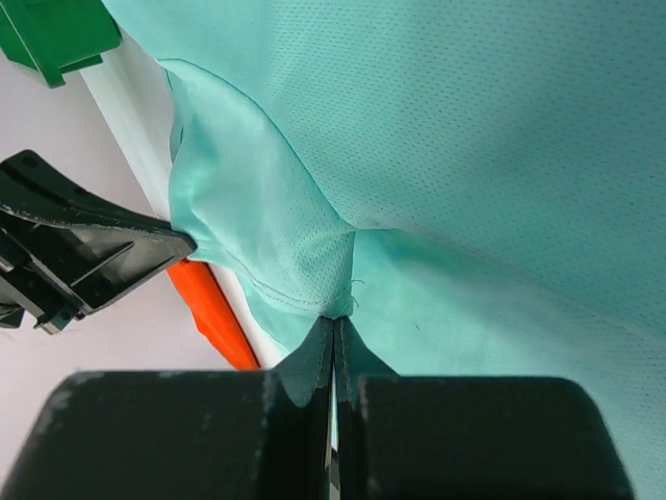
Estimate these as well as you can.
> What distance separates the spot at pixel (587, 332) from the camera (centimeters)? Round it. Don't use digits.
Twelve centimetres
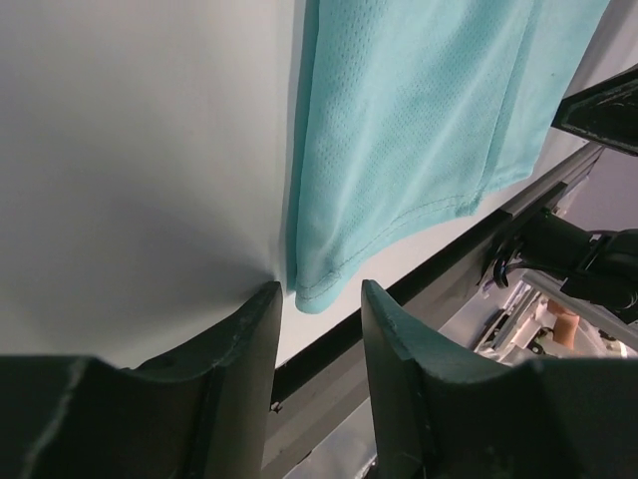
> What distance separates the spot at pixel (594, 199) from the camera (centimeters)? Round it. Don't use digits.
Sixty-eight centimetres
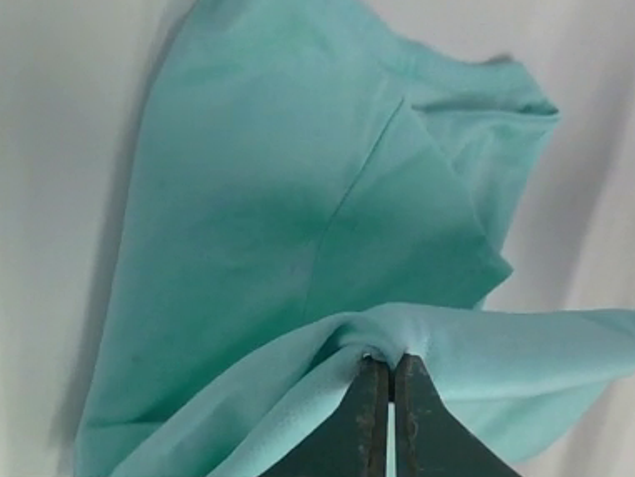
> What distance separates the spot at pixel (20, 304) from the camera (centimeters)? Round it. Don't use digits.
Twenty-two centimetres
